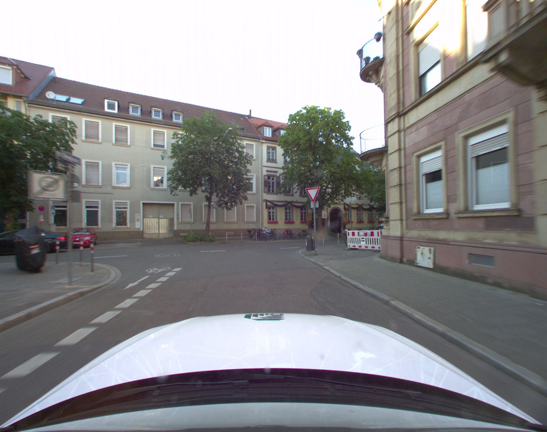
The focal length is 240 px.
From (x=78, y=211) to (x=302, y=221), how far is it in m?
24.5

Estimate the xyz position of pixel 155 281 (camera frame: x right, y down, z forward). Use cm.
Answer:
(-336, 181, 657)

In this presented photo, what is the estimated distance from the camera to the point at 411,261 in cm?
805

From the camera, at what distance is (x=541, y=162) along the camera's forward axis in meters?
4.61

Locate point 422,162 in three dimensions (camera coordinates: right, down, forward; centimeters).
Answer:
(470, -166, 798)

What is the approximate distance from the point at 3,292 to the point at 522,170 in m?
11.2

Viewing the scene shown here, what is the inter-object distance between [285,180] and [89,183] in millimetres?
21773

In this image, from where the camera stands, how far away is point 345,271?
26.1 feet

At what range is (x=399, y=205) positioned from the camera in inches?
341

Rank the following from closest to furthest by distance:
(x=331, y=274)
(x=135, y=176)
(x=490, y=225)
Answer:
(x=490, y=225) → (x=331, y=274) → (x=135, y=176)

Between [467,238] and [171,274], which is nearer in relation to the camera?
[467,238]

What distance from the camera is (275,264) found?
9294mm

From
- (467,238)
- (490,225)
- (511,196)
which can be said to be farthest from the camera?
(467,238)

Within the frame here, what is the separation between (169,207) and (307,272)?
21667mm

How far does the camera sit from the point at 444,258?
6790 mm

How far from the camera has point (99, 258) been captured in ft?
36.0

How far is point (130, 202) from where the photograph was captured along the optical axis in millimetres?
23117

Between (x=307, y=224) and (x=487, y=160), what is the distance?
26437mm

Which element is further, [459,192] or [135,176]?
[135,176]

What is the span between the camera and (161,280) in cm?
662

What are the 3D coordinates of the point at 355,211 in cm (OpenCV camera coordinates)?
(1223, -70, 3743)

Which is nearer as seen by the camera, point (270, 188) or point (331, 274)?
point (331, 274)

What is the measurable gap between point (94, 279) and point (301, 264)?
6939 mm
